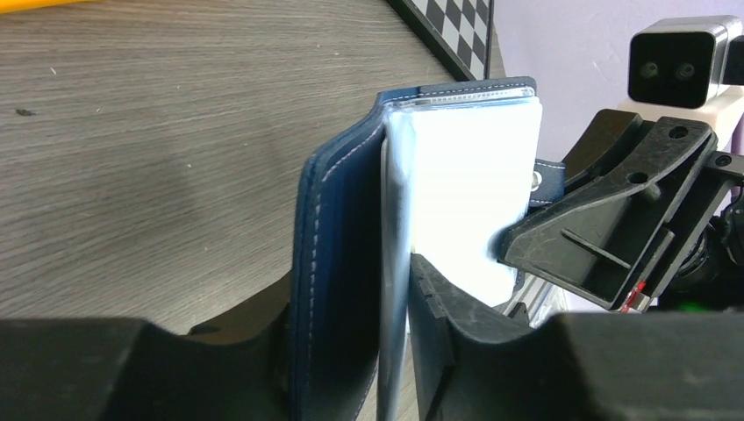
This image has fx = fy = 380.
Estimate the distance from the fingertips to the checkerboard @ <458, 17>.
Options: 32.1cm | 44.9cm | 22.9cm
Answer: 44.9cm
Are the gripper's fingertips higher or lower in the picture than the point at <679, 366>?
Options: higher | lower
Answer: higher
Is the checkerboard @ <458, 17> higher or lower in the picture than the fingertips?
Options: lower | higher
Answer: higher
